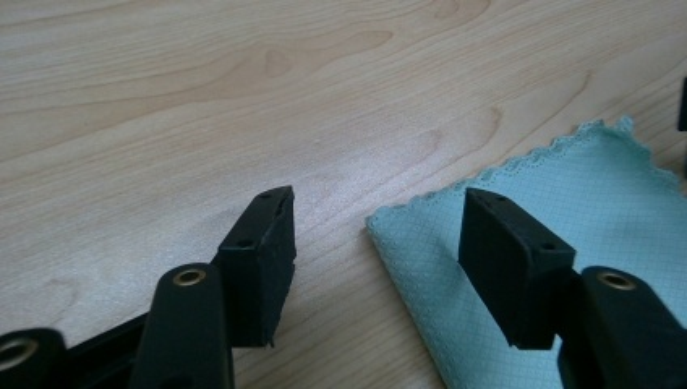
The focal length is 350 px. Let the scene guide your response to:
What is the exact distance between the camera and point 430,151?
139 millimetres

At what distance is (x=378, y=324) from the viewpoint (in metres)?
0.108

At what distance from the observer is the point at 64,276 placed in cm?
10.1

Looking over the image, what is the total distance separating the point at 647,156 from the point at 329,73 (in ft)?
0.455

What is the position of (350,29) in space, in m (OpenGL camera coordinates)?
(0.004, 0.076, -0.162)

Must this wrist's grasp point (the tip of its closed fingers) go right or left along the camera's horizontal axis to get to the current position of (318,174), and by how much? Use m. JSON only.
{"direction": "left", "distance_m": 0.019}

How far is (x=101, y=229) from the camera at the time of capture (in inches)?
4.26

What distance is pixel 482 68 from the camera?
163 millimetres

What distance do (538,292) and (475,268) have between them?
21 mm

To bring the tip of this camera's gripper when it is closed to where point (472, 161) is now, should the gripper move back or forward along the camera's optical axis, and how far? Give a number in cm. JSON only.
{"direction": "forward", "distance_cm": 2.8}

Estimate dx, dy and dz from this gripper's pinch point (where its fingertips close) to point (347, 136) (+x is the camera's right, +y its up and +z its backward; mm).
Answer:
(-9, 29, -24)

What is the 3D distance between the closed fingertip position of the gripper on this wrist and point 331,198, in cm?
1.9

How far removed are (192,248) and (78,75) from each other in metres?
0.083

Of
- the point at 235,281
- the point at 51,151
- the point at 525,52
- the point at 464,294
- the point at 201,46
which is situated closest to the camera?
the point at 235,281

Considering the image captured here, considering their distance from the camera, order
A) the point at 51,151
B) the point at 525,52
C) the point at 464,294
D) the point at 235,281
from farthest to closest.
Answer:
the point at 525,52, the point at 51,151, the point at 464,294, the point at 235,281

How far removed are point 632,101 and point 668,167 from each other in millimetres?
37

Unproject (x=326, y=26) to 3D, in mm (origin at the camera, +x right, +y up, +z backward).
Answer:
(-7, 77, -160)

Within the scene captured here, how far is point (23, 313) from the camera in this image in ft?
0.314

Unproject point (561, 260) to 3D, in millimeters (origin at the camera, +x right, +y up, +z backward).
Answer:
(41, -13, -66)

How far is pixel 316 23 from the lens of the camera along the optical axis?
16.0 cm

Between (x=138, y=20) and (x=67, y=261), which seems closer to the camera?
(x=67, y=261)

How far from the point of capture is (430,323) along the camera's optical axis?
0.307 feet

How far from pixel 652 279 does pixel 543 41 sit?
0.419ft

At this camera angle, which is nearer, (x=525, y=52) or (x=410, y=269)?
(x=410, y=269)

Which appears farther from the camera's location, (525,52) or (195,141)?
(525,52)

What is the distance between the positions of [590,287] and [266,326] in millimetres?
61

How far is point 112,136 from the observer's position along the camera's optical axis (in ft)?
0.400
